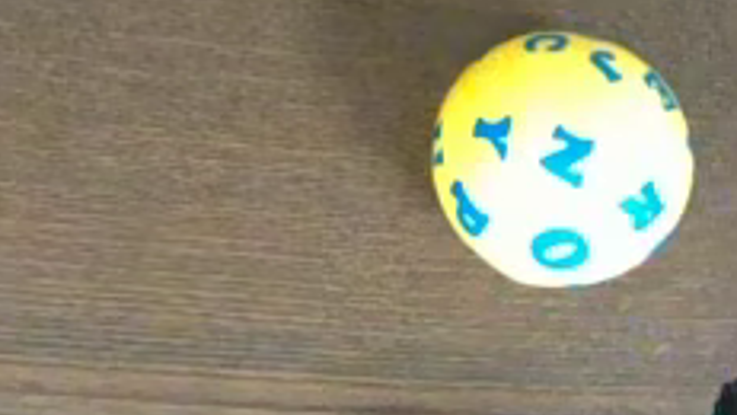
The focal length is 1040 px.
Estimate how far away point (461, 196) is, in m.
0.263
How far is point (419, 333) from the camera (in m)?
0.298
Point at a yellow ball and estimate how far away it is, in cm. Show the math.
Pixel: (563, 164)
Endpoints: (432, 159), (690, 159)
Size in pixels = 690 - 432 = 258 px
Real size ≈ 6.2 cm
Distance from the camera = focal length × real size / size in pixels = 1040 × 6.2 / 258 = 25.0 cm
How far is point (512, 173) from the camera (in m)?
0.250
